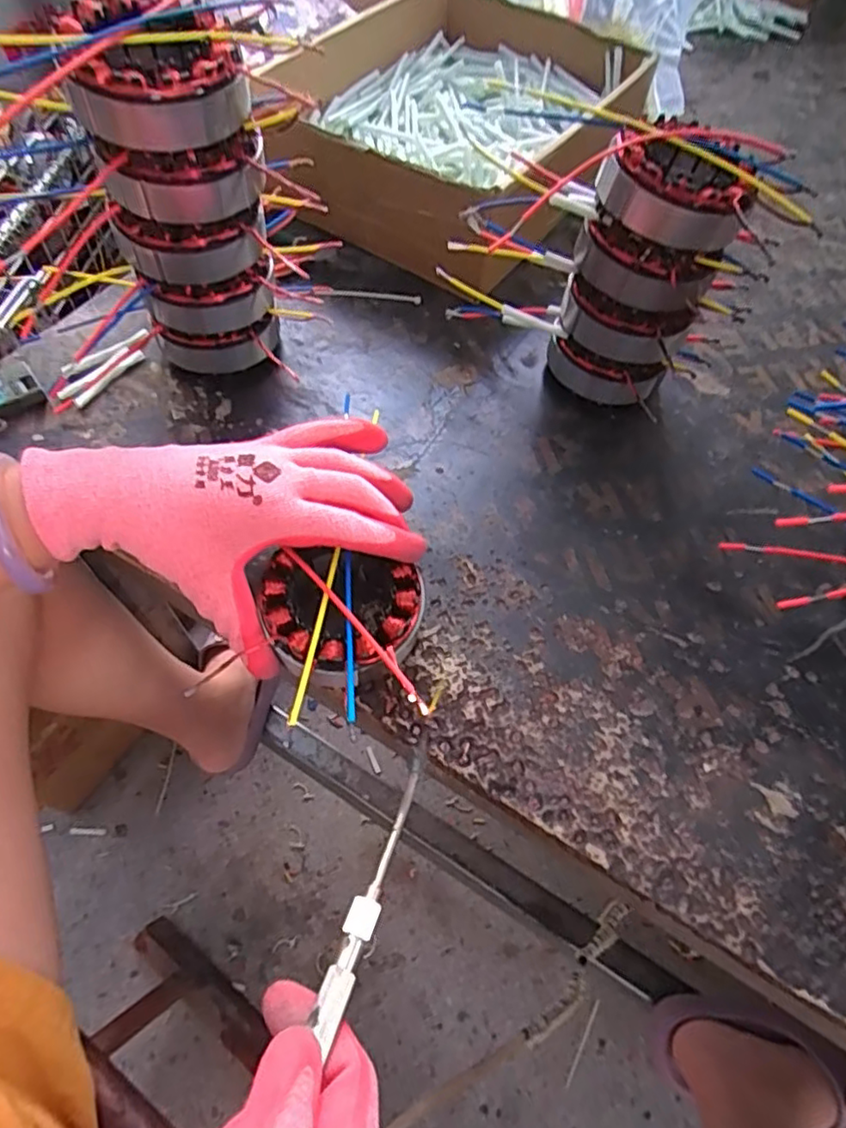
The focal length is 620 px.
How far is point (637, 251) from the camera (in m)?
0.37
